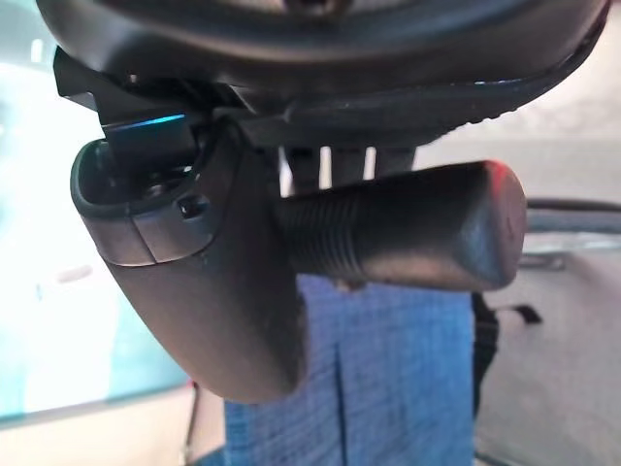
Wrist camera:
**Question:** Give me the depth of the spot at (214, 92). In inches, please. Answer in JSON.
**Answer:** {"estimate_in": 2.0}

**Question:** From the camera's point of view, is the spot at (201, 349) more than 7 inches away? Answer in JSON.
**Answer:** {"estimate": false}

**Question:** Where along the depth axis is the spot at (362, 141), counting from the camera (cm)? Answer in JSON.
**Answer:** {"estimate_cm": 6.9}

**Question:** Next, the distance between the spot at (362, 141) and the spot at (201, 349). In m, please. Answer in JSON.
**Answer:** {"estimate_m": 0.063}

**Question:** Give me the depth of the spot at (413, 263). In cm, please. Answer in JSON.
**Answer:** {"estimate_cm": 6.6}

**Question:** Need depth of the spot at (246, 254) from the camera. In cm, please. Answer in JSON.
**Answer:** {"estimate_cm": 6.0}

